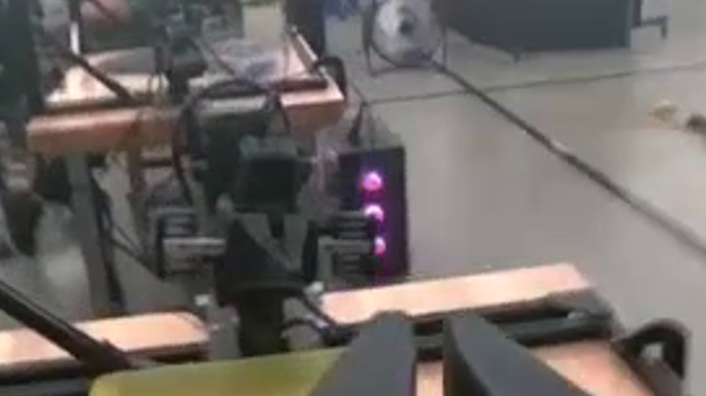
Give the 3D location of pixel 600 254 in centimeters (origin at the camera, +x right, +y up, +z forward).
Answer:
(90.9, -20.7, 311.5)

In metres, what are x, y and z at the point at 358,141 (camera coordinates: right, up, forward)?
(0.016, 0.196, 2.980)

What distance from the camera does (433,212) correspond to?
141.77 inches

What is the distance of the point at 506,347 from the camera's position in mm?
94

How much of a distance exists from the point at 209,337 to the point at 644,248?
8.529 ft

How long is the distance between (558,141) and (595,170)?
481 millimetres

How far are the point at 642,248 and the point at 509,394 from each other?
10.642ft

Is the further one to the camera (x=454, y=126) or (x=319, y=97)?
(x=454, y=126)

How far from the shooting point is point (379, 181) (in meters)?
2.879

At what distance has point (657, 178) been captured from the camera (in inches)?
149.49

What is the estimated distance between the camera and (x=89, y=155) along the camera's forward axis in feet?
6.525

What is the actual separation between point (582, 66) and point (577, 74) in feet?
0.639

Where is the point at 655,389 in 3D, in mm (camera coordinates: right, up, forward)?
(287, -183, 802)

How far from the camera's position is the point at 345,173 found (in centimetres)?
288.3

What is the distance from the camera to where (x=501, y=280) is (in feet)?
3.412

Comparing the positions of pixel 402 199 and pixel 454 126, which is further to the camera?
pixel 454 126

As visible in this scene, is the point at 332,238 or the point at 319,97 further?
the point at 319,97

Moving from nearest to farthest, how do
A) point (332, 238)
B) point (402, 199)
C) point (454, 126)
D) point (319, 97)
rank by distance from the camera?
point (332, 238) → point (319, 97) → point (402, 199) → point (454, 126)

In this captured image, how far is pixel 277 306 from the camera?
0.853 m

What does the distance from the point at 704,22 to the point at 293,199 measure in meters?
5.362

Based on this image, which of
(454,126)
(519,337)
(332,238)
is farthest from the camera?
(454,126)

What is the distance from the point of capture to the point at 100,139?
6.215ft

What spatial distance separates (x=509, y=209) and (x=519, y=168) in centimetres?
53.2
